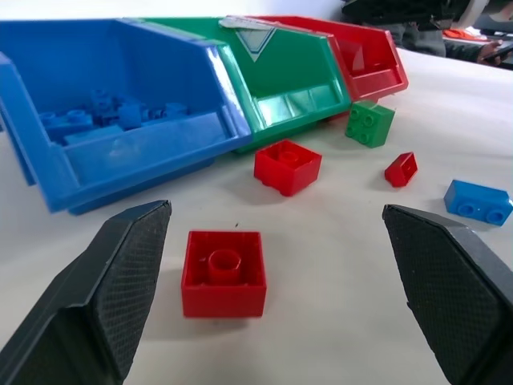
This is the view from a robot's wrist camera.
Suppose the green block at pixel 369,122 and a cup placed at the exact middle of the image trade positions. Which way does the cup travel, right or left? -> right
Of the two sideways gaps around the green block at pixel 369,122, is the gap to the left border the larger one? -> yes
